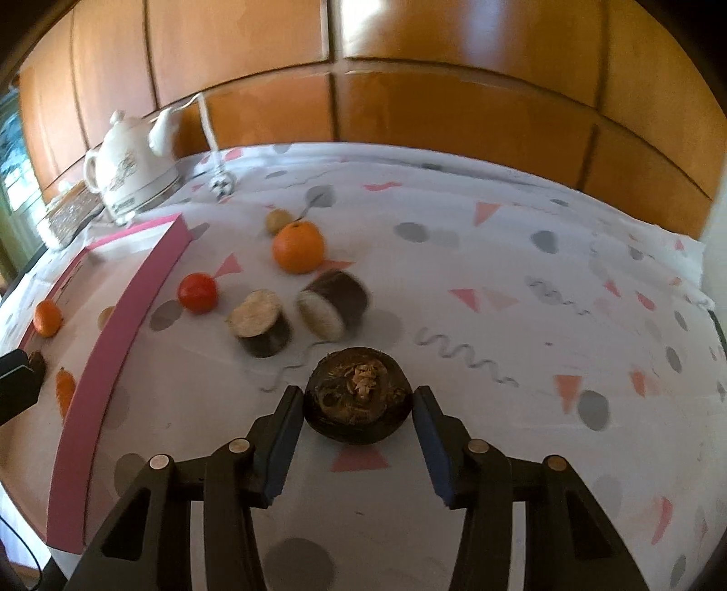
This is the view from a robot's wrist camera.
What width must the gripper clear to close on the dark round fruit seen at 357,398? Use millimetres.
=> 43 millimetres
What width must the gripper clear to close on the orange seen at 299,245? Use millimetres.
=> 38 millimetres
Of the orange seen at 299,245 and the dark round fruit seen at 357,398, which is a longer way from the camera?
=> the orange
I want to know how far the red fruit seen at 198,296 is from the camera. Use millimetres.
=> 166 millimetres
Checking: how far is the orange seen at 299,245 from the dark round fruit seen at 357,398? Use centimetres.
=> 12.2 centimetres
